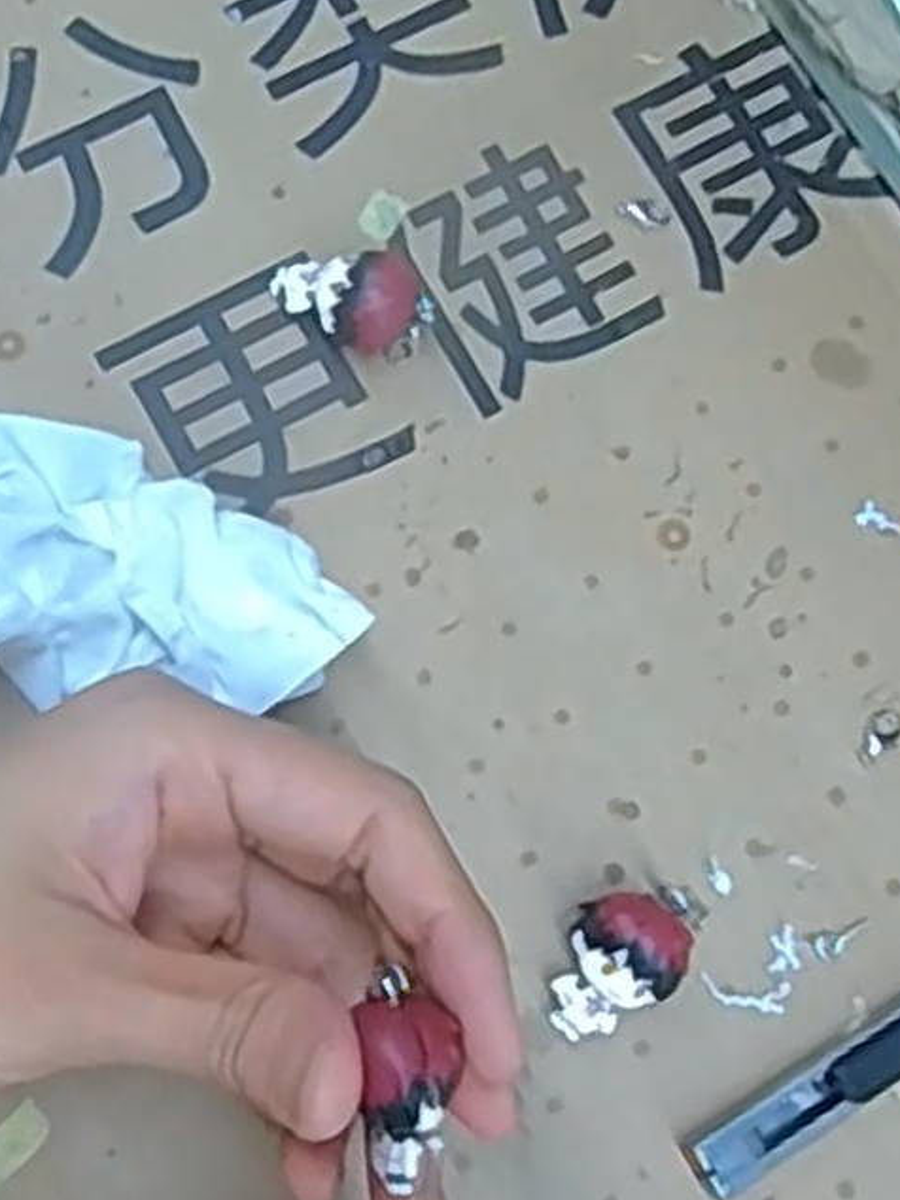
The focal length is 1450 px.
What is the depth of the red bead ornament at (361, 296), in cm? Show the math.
Edges: (273, 300), (430, 300)
True size ≈ 3.2 cm
Apparent size = 430 - 273 = 157 px
Depth = focal length * true size / apparent size = 1450 * 3.2 / 157 = 29.6 cm
